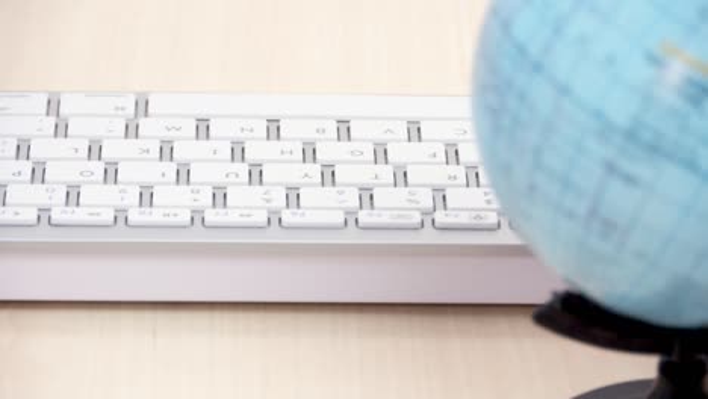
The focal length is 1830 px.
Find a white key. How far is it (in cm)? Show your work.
Pixel: (97, 105)
Opposite edges: (59, 105), (135, 105)
Apparent size = 135 - 59 = 76 px
Physical size ≈ 2.0 cm
Distance from the camera = focal length * physical size / apparent size = 1830 * 2.0 / 76 = 48.2 cm
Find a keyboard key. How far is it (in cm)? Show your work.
Pixel: (306, 105)
Opposite edges: (149, 105), (469, 108)
Apparent size = sqrt((469 - 149)^2 + (108 - 105)^2) = 320 px
Physical size ≈ 8.7 cm
Distance from the camera = focal length * physical size / apparent size = 1830 * 8.7 / 320 = 49.8 cm
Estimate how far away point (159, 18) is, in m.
0.555
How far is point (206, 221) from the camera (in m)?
0.465
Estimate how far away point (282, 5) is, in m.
0.567
